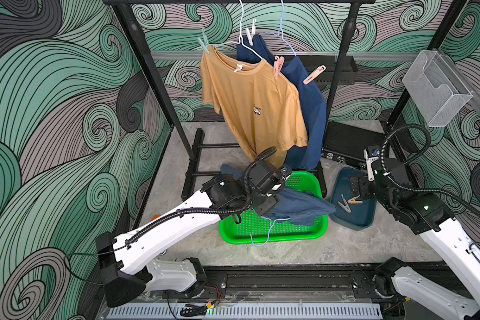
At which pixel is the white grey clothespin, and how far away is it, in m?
(345, 205), 0.919 m
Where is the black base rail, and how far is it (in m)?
(253, 284), 0.762 m
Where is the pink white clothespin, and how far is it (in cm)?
(315, 73), 58.3 cm
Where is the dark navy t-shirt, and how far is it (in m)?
(293, 69), 0.640 m
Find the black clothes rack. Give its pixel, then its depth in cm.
(192, 173), 98.8 cm
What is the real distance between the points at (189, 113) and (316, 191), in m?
0.786
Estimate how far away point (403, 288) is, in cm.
59.8
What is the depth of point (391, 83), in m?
1.099
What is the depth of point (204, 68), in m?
0.826
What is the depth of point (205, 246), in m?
0.834
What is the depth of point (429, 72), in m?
0.949
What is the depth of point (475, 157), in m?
0.772
